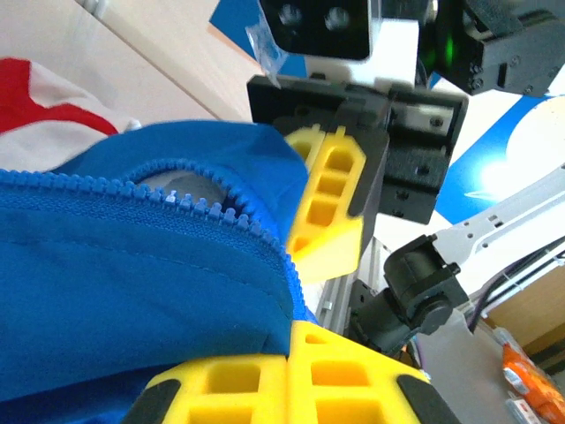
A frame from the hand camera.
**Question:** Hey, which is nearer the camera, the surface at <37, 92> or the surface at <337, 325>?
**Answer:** The surface at <37, 92>.

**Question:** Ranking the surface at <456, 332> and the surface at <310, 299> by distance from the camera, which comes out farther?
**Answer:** The surface at <456, 332>.

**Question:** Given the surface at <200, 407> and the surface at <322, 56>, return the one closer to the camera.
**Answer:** The surface at <200, 407>.

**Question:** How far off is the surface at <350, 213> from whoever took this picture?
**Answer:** 13.0 cm.

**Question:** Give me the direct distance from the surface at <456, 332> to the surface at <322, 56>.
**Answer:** 65.2 cm.

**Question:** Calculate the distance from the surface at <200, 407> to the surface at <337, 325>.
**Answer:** 40.8 cm.

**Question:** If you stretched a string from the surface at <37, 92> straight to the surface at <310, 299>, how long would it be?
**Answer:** 38.0 cm.

